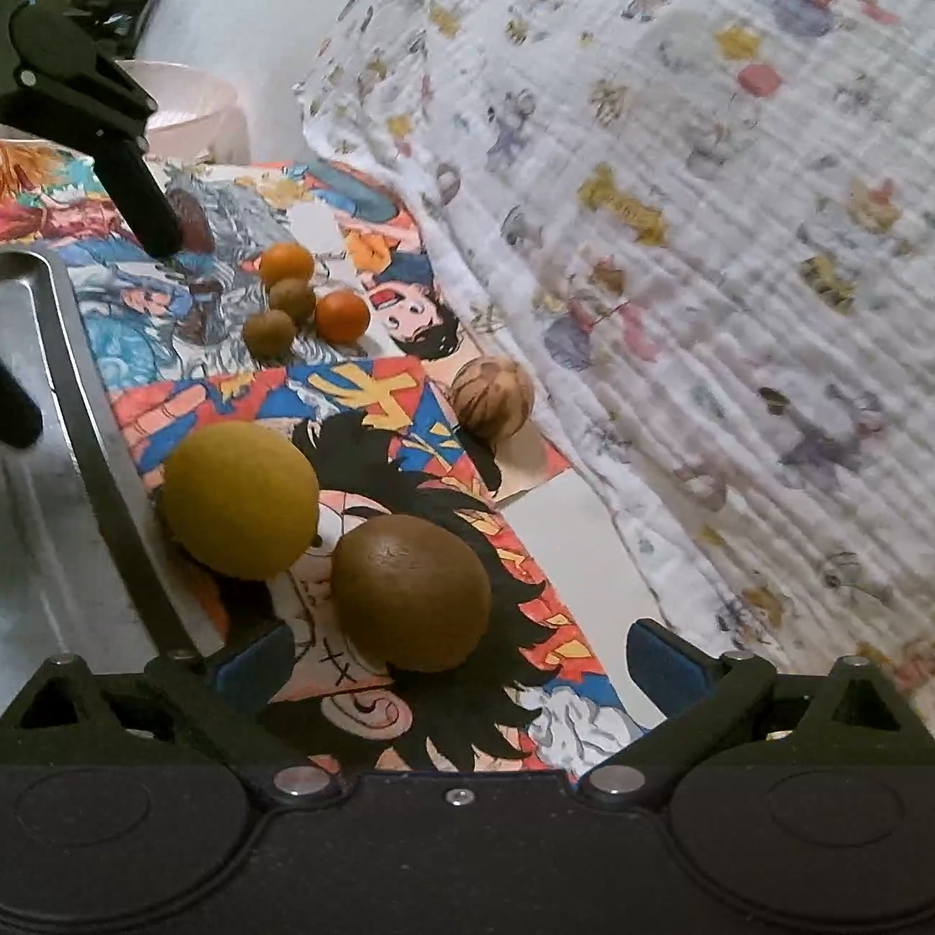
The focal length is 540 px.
<question>In physical terms, which is narrower: the small orange fruit at column 340, row 316 or the brown kiwi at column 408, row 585?</question>
<answer>The small orange fruit.</answer>
<question>Horizontal direction for moving the metal tray at column 13, row 559 to the small orange fruit at column 340, row 316? (left/right)</question>
<answer>Right.</answer>
<question>Which is it in the photo: is the brown kiwi to the left or to the right of the metal tray at column 13, row 559?</question>
<answer>Right.</answer>
<question>Vertical direction only, in the image: which way is the metal tray at column 13, row 559 from the small orange fruit at column 340, row 316, up or down?</question>
<answer>Down.</answer>
